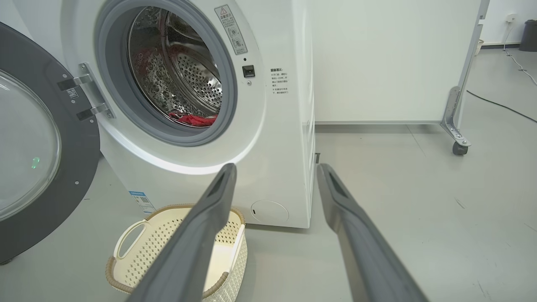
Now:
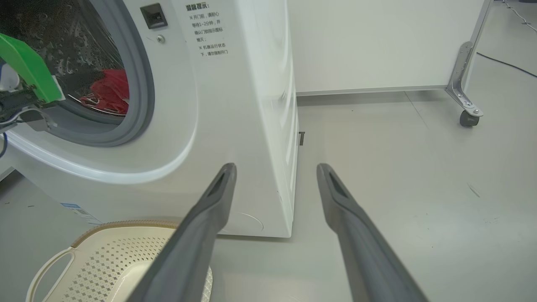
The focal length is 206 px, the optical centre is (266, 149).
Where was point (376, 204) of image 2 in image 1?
[378, 211]
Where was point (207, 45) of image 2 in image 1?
[277, 88]
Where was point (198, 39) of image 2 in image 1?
[273, 85]
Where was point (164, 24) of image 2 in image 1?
[253, 75]
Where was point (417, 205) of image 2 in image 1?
[412, 213]
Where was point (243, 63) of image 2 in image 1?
[295, 99]
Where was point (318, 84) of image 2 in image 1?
[332, 114]
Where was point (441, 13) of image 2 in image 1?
[432, 64]
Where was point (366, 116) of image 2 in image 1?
[372, 143]
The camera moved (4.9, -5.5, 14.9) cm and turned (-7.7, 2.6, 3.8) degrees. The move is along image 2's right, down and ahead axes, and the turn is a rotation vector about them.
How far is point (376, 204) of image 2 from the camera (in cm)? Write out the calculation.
Same point in image 1: (378, 211)
Lens distortion: small
Corrected for the turn = (378, 211) rotated by (7.7, -2.6, -3.8) degrees = (366, 174)
Shift in y = 174 - 204 = -30 px
Pixels from centre = 174 - 149 = 25 px
Depth = (focal length * move down - pixels from centre * move ahead) / shift = (206 * (-5.5) - 25 * 14.9) / (-30) = (-1133 - 372.5) / (-30) = -1505.5 / (-30) = 50.2 cm
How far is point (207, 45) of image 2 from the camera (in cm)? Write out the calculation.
Same point in image 1: (277, 88)
Lens distortion: small
Corrected for the turn = (277, 88) rotated by (7.7, -2.6, -3.8) degrees = (263, 56)
Shift in x = 263 - 207 = 56 px
Pixels from centre = 263 - 266 = -3 px
Depth = (focal length * move right - pixels from centre * move ahead) / shift = (206 * 4.9 - (-3) * 14.9) / 56 = (1009.4 - (-44.7)) / 56 = 1054.1 / 56 = 18.8 cm
